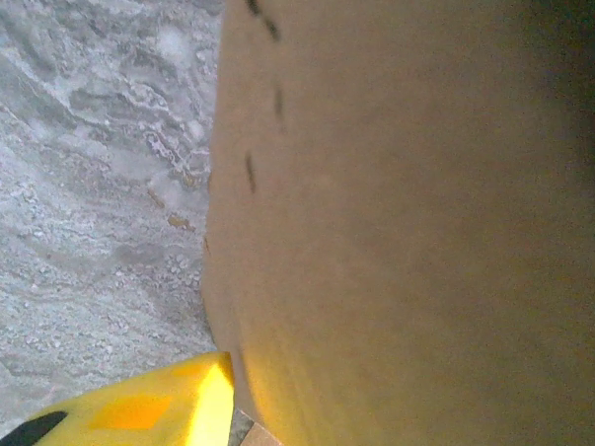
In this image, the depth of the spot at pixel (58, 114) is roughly 166 mm.
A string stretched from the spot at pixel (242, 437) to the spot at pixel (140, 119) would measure 140 mm.
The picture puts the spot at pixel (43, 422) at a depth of 62 mm.
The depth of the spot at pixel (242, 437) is 148 mm.
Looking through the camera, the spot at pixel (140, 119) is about 175 mm away.
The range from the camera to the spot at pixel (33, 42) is 172 mm.
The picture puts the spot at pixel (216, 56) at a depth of 195 mm.
